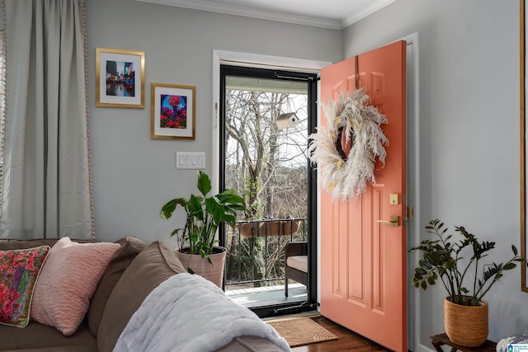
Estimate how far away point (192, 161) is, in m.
3.24
